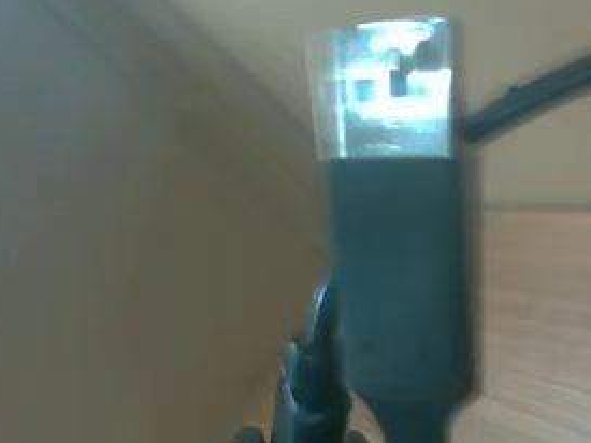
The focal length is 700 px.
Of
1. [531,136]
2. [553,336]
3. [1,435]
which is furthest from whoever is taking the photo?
[1,435]

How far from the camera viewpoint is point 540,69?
469 millimetres

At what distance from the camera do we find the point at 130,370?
0.890m

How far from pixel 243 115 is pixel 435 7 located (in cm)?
46.4

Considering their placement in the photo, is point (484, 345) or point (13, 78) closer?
point (484, 345)

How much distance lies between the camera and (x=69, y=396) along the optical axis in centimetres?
87.6

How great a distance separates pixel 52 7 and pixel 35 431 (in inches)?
20.87

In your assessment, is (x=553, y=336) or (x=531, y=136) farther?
(x=531, y=136)

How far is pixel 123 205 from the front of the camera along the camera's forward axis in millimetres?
892

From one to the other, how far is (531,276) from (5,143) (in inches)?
25.29

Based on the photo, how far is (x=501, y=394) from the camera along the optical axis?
1.667 feet

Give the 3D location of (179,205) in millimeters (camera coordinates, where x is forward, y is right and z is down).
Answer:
(906, -149, -22)

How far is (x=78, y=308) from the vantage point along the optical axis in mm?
880

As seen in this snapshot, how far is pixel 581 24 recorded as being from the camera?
0.402m

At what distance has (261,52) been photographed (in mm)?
826

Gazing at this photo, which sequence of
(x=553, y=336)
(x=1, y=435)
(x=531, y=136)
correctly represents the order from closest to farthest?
1. (x=553, y=336)
2. (x=531, y=136)
3. (x=1, y=435)

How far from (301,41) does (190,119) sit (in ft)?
0.820

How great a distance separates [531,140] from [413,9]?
14.5cm

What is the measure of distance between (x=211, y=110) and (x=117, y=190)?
6.30 inches

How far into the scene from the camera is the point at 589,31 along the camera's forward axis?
403 mm

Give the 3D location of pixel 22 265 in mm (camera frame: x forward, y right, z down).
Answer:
(868, -337, 54)

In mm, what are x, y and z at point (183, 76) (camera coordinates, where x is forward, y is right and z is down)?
(911, -146, -191)
